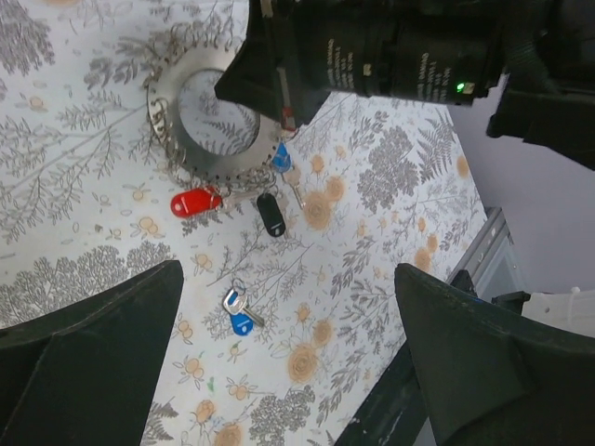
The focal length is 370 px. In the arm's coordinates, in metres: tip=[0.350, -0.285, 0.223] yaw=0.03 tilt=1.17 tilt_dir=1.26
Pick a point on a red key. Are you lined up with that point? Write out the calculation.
Red key: at (199, 200)
Going straight down, the gripper lands at: (140, 280)
Error right in the image ≈ 0.044 m
Error up in the image ≈ 0.074 m
Image right, in the arm's axes = (cos(yaw), sin(yaw)) = (cos(0.03), sin(0.03)) = (1.000, 0.030)
Image up, in the arm's axes = (-sin(yaw), cos(yaw)) = (-0.030, 1.000)
Move = error right · image right + error up · image up = 0.044 · (1.000, 0.030) + 0.074 · (-0.030, 1.000) = (0.042, 0.075) m
Target = tip + move = (0.350, -0.285) + (0.042, 0.075) = (0.392, -0.210) m
Distance to move = √(0.042² + 0.075²) = 0.086 m
Lined up (within 0.02 m)? 0.086 ≥ 0.02, so no
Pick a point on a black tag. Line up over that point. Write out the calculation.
Black tag: at (267, 204)
Going straight down, the gripper lands at: (140, 280)
Error right in the image ≈ 0.119 m
Error up in the image ≈ 0.080 m
Image right, in the arm's axes = (cos(yaw), sin(yaw)) = (cos(0.03), sin(0.03)) = (1.000, 0.030)
Image up, in the arm's axes = (-sin(yaw), cos(yaw)) = (-0.030, 1.000)
Move = error right · image right + error up · image up = 0.119 · (1.000, 0.030) + 0.080 · (-0.030, 1.000) = (0.117, 0.084) m
Target = tip + move = (0.350, -0.285) + (0.117, 0.084) = (0.467, -0.201) m
Distance to move = √(0.117² + 0.084²) = 0.144 m
Lined up before moving (within 0.02 m)? 0.144 ≥ 0.02, so no
